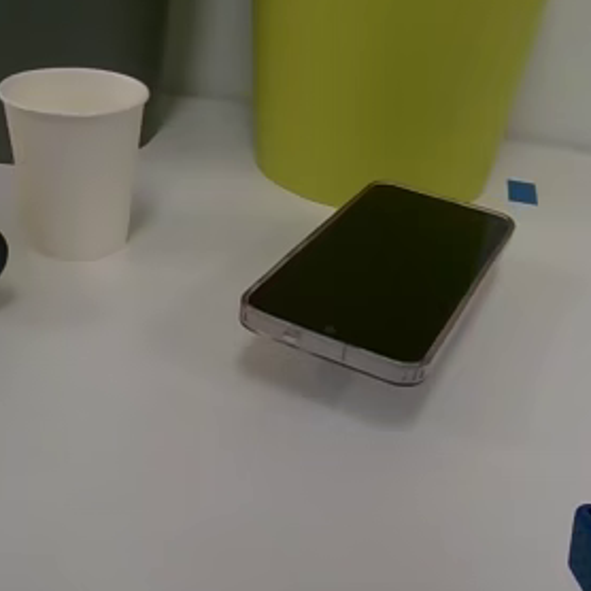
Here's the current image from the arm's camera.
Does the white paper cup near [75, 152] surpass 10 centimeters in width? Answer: no
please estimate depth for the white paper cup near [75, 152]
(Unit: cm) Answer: about 39.0 centimeters
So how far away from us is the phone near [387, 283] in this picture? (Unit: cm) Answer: about 35.7 centimeters
